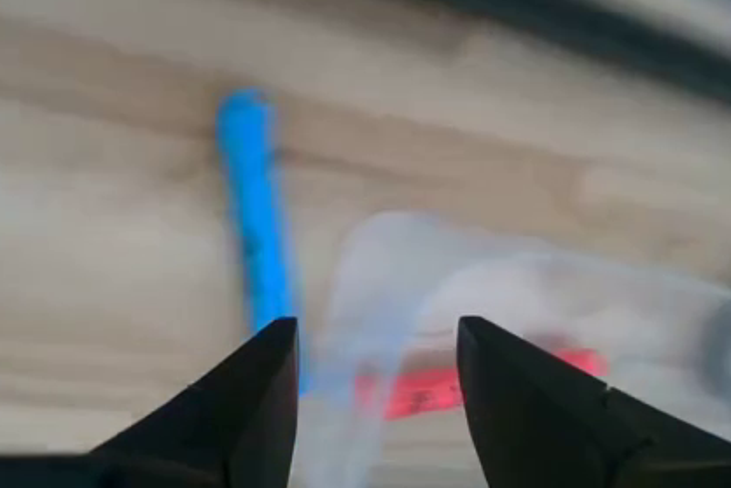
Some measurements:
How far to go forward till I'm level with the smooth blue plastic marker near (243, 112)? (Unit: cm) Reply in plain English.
Only counting the approach direction, the smooth blue plastic marker near (243, 112) is forward of the fingertip plane by 9.9 centimetres.
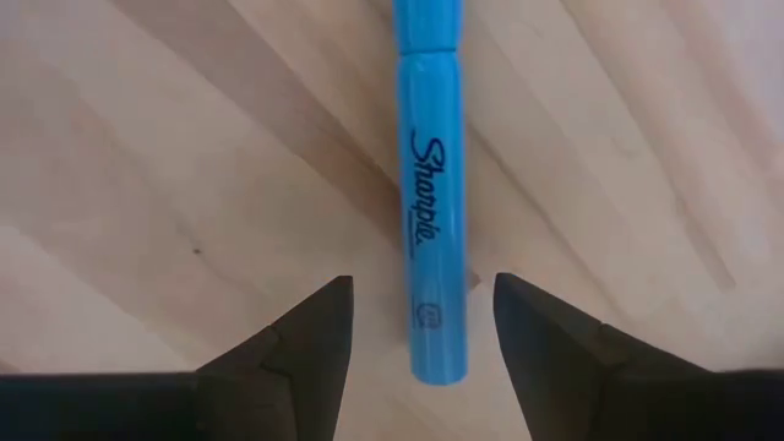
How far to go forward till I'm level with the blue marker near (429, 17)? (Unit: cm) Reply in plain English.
Only counting the approach direction, the blue marker near (429, 17) is forward of the fingertip plane by 0.5 centimetres.
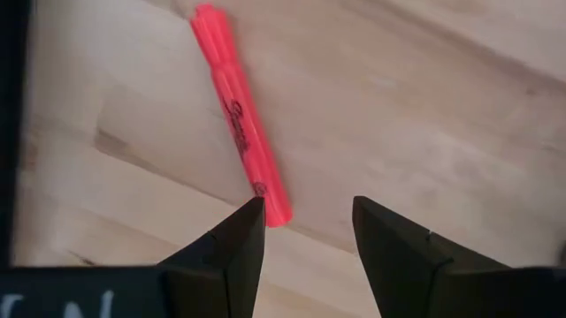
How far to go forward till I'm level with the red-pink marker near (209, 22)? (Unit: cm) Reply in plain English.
Only counting the approach direction, the red-pink marker near (209, 22) is forward of the fingertip plane by 5.6 centimetres.
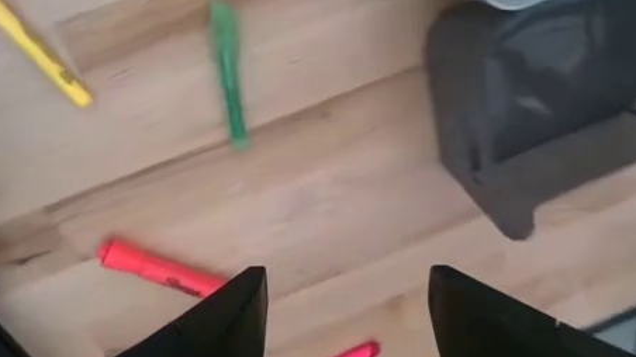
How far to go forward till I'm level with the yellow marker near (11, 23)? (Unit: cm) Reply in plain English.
Only counting the approach direction, the yellow marker near (11, 23) is forward of the fingertip plane by 15.2 centimetres.
